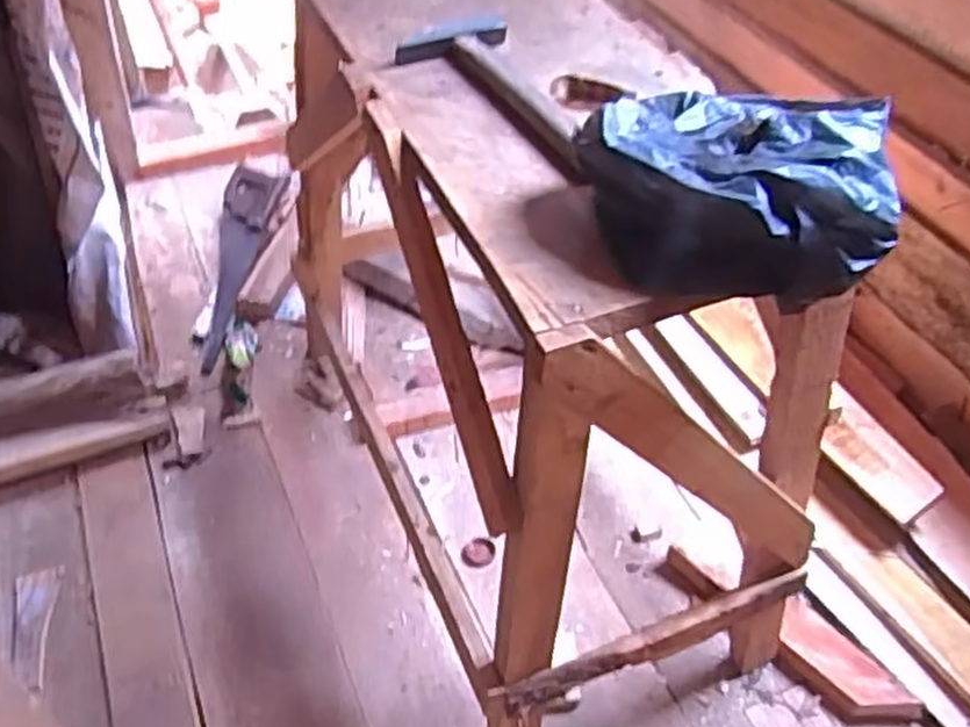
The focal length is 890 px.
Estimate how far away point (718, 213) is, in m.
0.622
